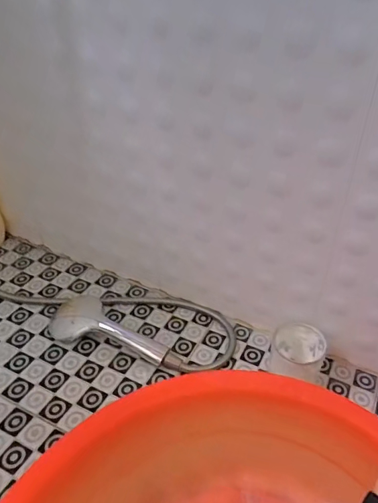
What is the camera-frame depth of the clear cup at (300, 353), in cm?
60.1
